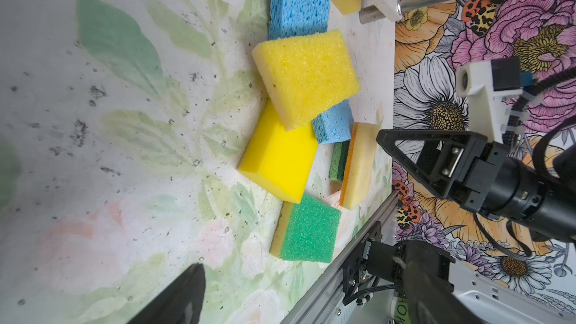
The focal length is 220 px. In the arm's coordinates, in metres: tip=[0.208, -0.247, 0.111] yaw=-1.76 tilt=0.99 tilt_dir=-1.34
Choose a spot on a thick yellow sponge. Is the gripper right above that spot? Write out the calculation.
Thick yellow sponge: at (304, 65)
Going straight down, the gripper lands at: (185, 216)
Error right in the picture ≈ 0.092 m
Error up in the picture ≈ 0.109 m
Picture right, in the arm's axes = (cos(yaw), sin(yaw)) = (cos(-1.76), sin(-1.76)) = (-0.188, -0.982)
Picture up, in the arm's axes = (-sin(yaw), cos(yaw)) = (0.982, -0.188)
Move = error right * picture right + error up * picture up = 0.092 * (-0.188, -0.982) + 0.109 * (0.982, -0.188) = (0.090, -0.111) m
Target = tip + move = (0.208, -0.247) + (0.090, -0.111) = (0.298, -0.358) m
Distance to move = sqrt(0.090^2 + (-0.111)^2) = 0.143 m
Lined up (within 0.02 m)? 0.143 >= 0.02, so no
